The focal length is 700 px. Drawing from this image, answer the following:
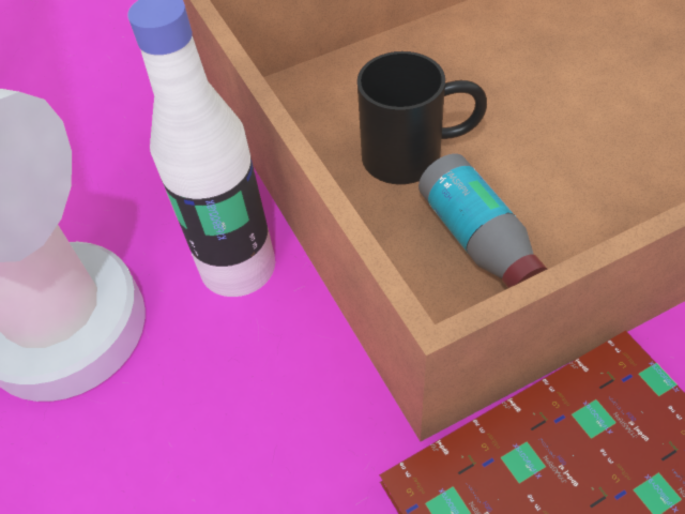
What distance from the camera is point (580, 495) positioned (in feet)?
1.376

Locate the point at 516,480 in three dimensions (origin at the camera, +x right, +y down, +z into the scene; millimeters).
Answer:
(106, 136, 427)

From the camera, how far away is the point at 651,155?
0.589 metres

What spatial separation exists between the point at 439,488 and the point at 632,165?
1.064 feet

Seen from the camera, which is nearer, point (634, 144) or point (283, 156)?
point (283, 156)

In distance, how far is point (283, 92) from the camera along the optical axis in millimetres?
666

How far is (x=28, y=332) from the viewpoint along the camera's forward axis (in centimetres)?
46.3

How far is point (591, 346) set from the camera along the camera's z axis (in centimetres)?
48.3

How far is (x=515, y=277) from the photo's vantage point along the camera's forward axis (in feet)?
1.605

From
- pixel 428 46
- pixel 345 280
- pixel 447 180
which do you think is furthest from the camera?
pixel 428 46

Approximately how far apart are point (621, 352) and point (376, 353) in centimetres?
16.5

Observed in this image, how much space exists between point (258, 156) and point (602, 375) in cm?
30.8

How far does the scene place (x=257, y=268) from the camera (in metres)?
0.521

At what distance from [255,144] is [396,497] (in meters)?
0.291

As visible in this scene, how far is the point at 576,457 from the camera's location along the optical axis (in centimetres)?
43.3

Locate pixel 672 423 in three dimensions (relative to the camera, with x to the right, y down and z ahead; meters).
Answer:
(0.208, 0.105, 0.441)

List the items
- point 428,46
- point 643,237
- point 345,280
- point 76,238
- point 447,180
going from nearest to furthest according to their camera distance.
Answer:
point 643,237, point 345,280, point 447,180, point 76,238, point 428,46

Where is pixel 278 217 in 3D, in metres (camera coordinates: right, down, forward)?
(-0.053, -0.032, 0.580)

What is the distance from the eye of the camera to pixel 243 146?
0.440m

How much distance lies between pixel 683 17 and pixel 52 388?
26.02 inches

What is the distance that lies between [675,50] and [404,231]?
33.6 cm

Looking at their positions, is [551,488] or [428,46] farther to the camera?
[428,46]

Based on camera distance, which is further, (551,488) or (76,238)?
(76,238)
